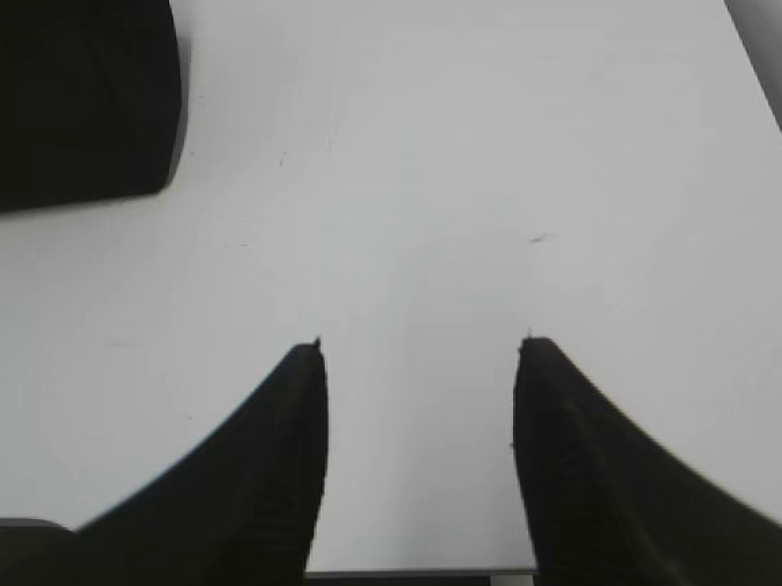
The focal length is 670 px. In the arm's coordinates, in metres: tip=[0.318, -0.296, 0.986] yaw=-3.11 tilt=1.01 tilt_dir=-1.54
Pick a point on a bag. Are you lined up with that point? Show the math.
Bag: at (74, 77)
Going straight down, the gripper lands at: (414, 578)
Error right in the image: about -0.172 m
Error up in the image: about 0.222 m
Image right, in the arm's axes = (cos(yaw), sin(yaw)) = (cos(-3.11), sin(-3.11)) = (-1.000, -0.032)
Image up, in the arm's axes = (-sin(yaw), cos(yaw)) = (0.032, -1.000)
Move = error right * image right + error up * image up = -0.172 * (-1.000, -0.032) + 0.222 * (0.032, -1.000) = (0.179, -0.216) m
Goal = tip + move = (0.318, -0.296) + (0.179, -0.216) = (0.497, -0.512) m
Distance to move = sqrt(0.179^2 + (-0.216)^2) = 0.281 m
Lined up (within 0.02 m)? 0.281 >= 0.02, so no
